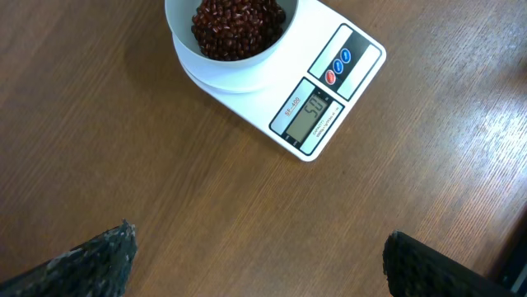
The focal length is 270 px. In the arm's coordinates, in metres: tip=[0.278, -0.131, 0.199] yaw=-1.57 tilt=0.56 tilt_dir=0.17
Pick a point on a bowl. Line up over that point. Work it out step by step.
Bowl: pixel (182, 11)
Going straight down, the gripper lands at: (282, 196)
Gap right in the image: about -0.096 m
Gap up in the image: about 0.182 m
Image right, in the arm's axes = (cos(yaw), sin(yaw)) = (cos(-1.57), sin(-1.57)) = (0.001, -1.000)
Image up, in the arm's axes = (-sin(yaw), cos(yaw)) = (1.000, 0.001)
Move = gap right * image right + gap up * image up = -0.096 * (0.001, -1.000) + 0.182 * (1.000, 0.001) = (0.182, 0.096) m
Goal = tip + move = (0.278, -0.131) + (0.182, 0.096) = (0.460, -0.035) m
Distance to move = sqrt(0.182^2 + 0.096^2) = 0.206 m
Lined up before the move (within 0.02 m)? 0.206 >= 0.02, so no
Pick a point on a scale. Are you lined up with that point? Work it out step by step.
Scale: pixel (293, 93)
Going straight down, the gripper lands at: (282, 196)
Gap right in the image: about 0.013 m
Gap up in the image: about 0.112 m
Image right, in the arm's axes = (cos(yaw), sin(yaw)) = (cos(-1.57), sin(-1.57)) = (0.001, -1.000)
Image up, in the arm's axes = (-sin(yaw), cos(yaw)) = (1.000, 0.001)
Move = gap right * image right + gap up * image up = 0.013 * (0.001, -1.000) + 0.112 * (1.000, 0.001) = (0.112, -0.013) m
Goal = tip + move = (0.278, -0.131) + (0.112, -0.013) = (0.390, -0.144) m
Distance to move = sqrt(0.112^2 + (-0.013)^2) = 0.113 m
Lined up (within 0.02 m)? 0.113 >= 0.02, so no
